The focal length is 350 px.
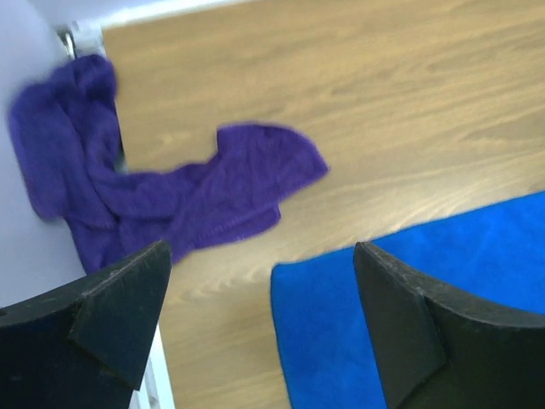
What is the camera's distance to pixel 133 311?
11.3 cm

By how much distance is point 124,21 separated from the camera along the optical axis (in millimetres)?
410

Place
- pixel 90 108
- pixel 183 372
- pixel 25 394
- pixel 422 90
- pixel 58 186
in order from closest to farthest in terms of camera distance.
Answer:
pixel 25 394, pixel 58 186, pixel 183 372, pixel 90 108, pixel 422 90

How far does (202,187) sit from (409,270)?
242 mm

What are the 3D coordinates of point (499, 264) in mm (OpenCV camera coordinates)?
(231, 61, 348)

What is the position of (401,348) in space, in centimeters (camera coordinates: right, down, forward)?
(3.7, 4.1, 9.7)

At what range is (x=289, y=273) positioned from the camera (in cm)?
34.0

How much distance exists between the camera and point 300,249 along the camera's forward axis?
34.7 centimetres

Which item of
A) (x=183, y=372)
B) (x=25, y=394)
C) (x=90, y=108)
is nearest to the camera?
(x=25, y=394)

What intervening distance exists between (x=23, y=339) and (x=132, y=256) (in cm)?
6.0

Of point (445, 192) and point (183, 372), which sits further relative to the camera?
point (445, 192)

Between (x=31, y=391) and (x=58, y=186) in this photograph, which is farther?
(x=58, y=186)

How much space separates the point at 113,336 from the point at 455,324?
8.9 cm

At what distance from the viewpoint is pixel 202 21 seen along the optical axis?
1.345 ft

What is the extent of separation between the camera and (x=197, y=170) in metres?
0.336

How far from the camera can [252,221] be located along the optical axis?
34.7 centimetres

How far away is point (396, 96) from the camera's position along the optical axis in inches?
15.43

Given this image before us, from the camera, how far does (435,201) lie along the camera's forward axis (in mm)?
364

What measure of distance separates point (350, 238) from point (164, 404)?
0.771 ft

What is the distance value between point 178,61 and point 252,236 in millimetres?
218

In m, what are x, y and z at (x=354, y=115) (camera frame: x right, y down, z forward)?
(0.090, -0.099, 0.385)

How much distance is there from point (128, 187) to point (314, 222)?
0.180 metres

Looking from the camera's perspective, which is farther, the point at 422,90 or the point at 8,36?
the point at 422,90
